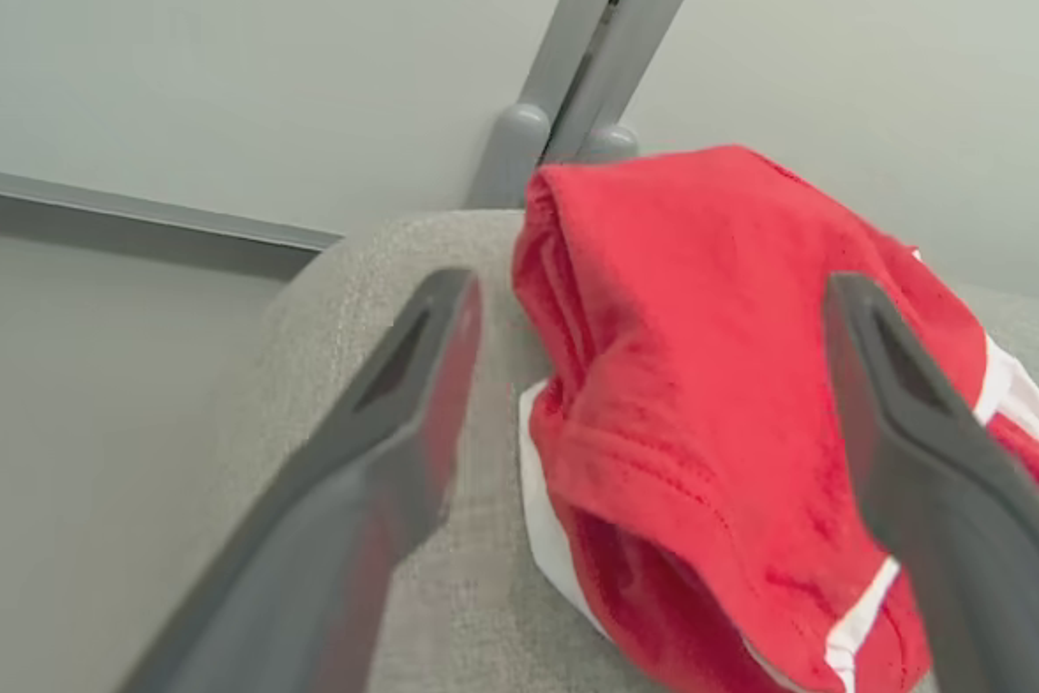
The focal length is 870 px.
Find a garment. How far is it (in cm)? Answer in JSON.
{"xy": [708, 406], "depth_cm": 17.9}
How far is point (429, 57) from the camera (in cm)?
56.6
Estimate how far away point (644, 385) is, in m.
0.18
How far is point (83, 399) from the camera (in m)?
0.55
